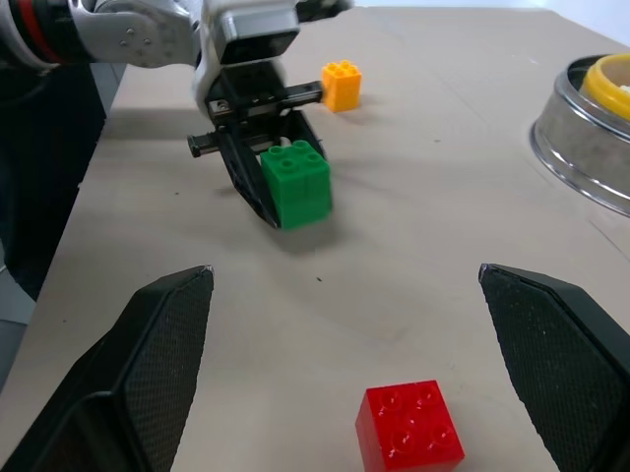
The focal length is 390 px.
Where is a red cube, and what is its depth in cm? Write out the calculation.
Position in the image: (409, 427)
Edge pixels: (357, 436), (454, 424)
Size in the image = √((454 − 357)² + (436 − 424)²) = 98 px
Physical size ≈ 4.0 cm
Depth = focal length × physical size / size in the image = 390 × 4.0 / 98 = 15.9 cm
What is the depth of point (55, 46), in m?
0.28
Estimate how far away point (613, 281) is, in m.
0.25
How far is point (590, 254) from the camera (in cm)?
27.0
